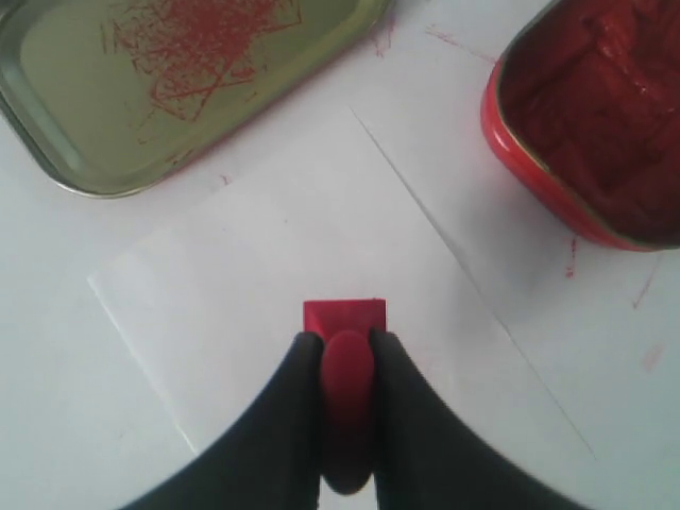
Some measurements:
the spot at (660, 352) compared to the spot at (305, 403), nearer:
the spot at (305, 403)
the spot at (342, 65) depth:
0.181 m
the spot at (473, 26) depth value:
0.182 m
depth to the spot at (657, 361):
0.171 m
depth at the spot at (556, 23):
0.167 m
straight-line distance the spot at (657, 361) to the spot at (519, 160):
0.080 m
the spot at (519, 160) depth estimate:
0.163 m
distance from the spot at (556, 23) to the spot at (342, 65):
0.069 m
